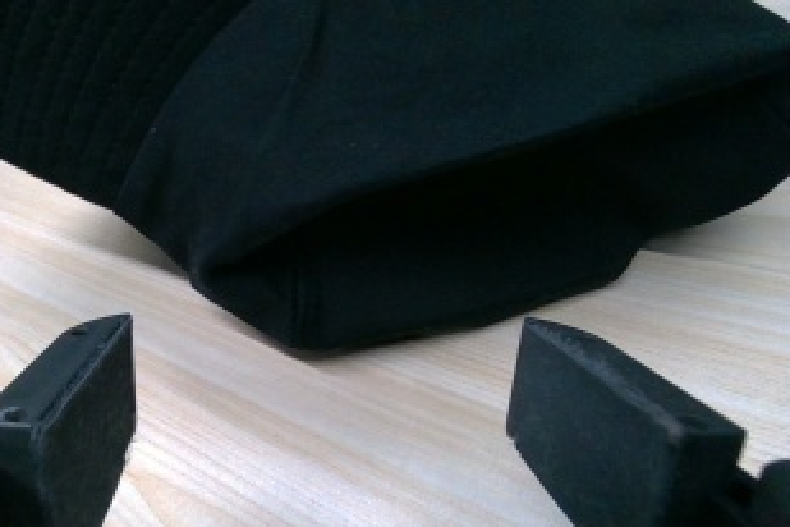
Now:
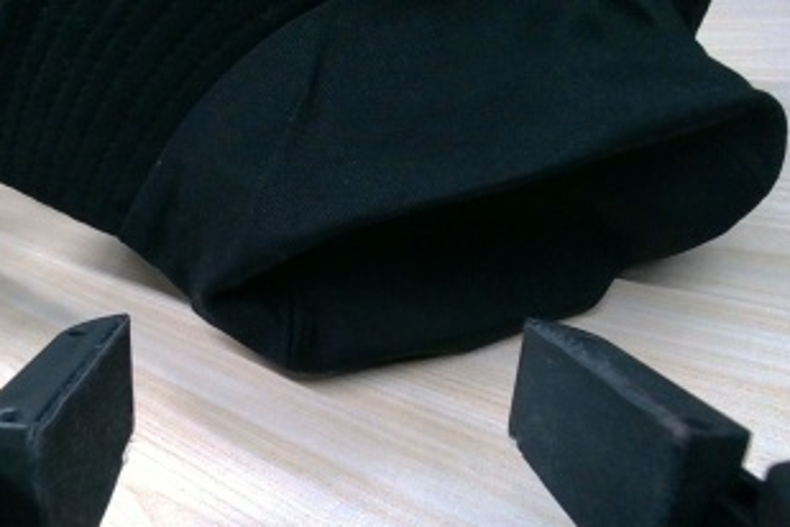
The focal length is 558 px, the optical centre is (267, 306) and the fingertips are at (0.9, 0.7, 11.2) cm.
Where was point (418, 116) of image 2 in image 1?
[430, 71]
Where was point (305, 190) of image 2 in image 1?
[308, 155]
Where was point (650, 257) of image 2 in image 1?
[677, 226]
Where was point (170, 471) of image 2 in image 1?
[170, 455]
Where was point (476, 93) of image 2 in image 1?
[494, 45]
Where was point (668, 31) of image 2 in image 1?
out of view
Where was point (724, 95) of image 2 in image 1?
[771, 42]
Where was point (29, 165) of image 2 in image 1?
[18, 134]
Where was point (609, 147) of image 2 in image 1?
[641, 102]
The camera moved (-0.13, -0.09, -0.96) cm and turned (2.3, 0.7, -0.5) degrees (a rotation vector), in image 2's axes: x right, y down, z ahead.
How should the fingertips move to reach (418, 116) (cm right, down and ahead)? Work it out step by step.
Same point in image 1: (430, 71)
Lens distortion: small
With the camera's turn undone = (430, 71) rotated by (-2.3, -0.7, 0.5) degrees = (422, 99)
Disparity in y = 99 - 116 = -17 px
Pixels from centre = 99 - 306 = -207 px
Depth = (focal length * move down - pixels from centre * move ahead) / disparity = (558 * (-0.09) - (-207) * (-0.96)) / (-17) = (-50.22 - 198.72) / (-17) = -248.94 / (-17) = 14.6 cm
Right of the camera = (x - centre x) * depth / focal length = (418 - 267) * 14.6 / 558 = 4.0 cm
Down from the camera = (y - centre y) * depth / focal length = (116 - 306) * 14.6 / 558 = -5.0 cm
Offset = (right, down, depth) - fingertips = (4.0, -5.0, 14.6) - (0.9, 0.7, 11.2) = (3.1, -5.7, 3.4) cm
Would closing now pinch that exact spot? no
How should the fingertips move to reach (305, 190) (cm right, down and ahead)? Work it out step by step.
Same point in image 1: (308, 155)
Lens distortion: small
With the camera's turn undone = (308, 155) rotated by (-2.3, -0.7, 0.5) degrees = (302, 179)
Disparity in y = 179 - 190 = -11 px
Pixels from centre = 179 - 306 = -127 px
Depth = (focal length * move down - pixels from centre * move ahead) / disparity = (558 * (-0.09) - (-127) * (-0.96)) / (-11) = (-50.22 - 121.92) / (-11) = -172.14 / (-11) = 15.6 cm
Right of the camera = (x - centre x) * depth / focal length = (305 - 267) * 15.6 / 558 = 1.1 cm
Down from the camera = (y - centre y) * depth / focal length = (190 - 306) * 15.6 / 558 = -3.2 cm
Offset = (right, down, depth) - fingertips = (1.1, -3.2, 15.6) - (0.9, 0.7, 11.2) = (0.2, -3.9, 4.4) cm
Would closing now pinch that exact spot? no
